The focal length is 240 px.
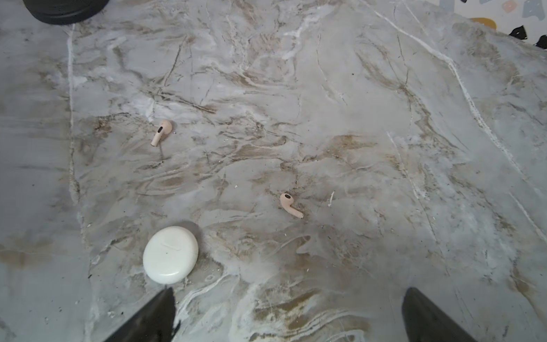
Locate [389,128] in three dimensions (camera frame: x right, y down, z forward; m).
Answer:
(0.156, -0.053, 0.302)

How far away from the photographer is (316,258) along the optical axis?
0.246 meters

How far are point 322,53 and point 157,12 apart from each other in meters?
0.265

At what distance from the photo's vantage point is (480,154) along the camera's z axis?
28.7 cm

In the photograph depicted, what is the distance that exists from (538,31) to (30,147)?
29.76 inches

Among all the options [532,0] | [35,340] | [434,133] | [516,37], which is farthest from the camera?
[516,37]

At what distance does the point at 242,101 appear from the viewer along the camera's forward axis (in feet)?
1.042

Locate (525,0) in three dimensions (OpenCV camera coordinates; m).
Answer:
(0.404, -0.255, 0.343)

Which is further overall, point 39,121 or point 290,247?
point 39,121

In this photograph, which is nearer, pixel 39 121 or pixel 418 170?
pixel 418 170

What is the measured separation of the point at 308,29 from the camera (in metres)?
0.366

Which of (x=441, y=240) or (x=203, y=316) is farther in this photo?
(x=441, y=240)

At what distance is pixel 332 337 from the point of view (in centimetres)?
22.1

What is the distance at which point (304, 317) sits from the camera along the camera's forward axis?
22.8cm

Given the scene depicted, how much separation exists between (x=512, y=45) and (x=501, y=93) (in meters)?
0.107

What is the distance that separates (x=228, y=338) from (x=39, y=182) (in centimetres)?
26.1

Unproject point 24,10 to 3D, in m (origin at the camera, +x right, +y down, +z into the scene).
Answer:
(-0.373, -0.227, 0.378)

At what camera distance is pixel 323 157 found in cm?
28.8

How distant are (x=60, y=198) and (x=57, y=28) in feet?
0.837

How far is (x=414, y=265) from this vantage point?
242 millimetres

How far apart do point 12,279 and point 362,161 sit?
0.378 metres

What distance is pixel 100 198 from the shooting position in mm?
272

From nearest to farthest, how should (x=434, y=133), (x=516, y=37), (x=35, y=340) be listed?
(x=35, y=340) < (x=434, y=133) < (x=516, y=37)
